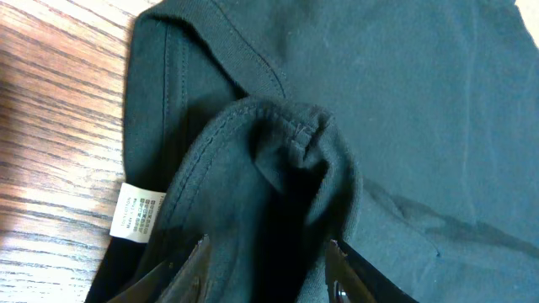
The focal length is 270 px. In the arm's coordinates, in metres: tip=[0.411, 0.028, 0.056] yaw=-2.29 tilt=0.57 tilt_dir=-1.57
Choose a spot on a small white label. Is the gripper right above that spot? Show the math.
Small white label: pixel (139, 201)
Spot straight below the gripper: (232, 215)
Offset right in the image ≈ -0.040 m
Offset up in the image ≈ 0.006 m
Image right, in the arm's axes = (cos(yaw), sin(yaw)) = (cos(-2.29), sin(-2.29)) = (-0.659, -0.752)
Image up, in the arm's axes = (-sin(yaw), cos(yaw)) = (0.752, -0.659)
Move = offset right × image right + offset up × image up = -0.040 × (-0.659, -0.752) + 0.006 × (0.752, -0.659) = (0.031, 0.026) m
Goal = tip + move = (0.411, 0.028) + (0.031, 0.026) = (0.442, 0.054) m
Distance to move = √(0.031² + 0.026²) = 0.040 m
Lined up (within 0.02 m)? 0.040 ≥ 0.02, so no
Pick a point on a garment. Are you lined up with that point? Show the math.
Garment: pixel (373, 148)
Spot straight below the gripper: (232, 215)
Offset right in the image ≈ 0.110 m
Offset up in the image ≈ 0.027 m
Image right, in the arm's axes = (cos(yaw), sin(yaw)) = (cos(-2.29), sin(-2.29)) = (-0.659, -0.752)
Image up, in the arm's axes = (-sin(yaw), cos(yaw)) = (0.752, -0.659)
Move = offset right × image right + offset up × image up = 0.110 × (-0.659, -0.752) + 0.027 × (0.752, -0.659) = (-0.052, -0.101) m
Goal = tip + move = (0.411, 0.028) + (-0.052, -0.101) = (0.359, -0.073) m
Distance to move = √((-0.052)² + (-0.101)²) = 0.114 m
Lined up (within 0.02 m)? 0.114 ≥ 0.02, so no
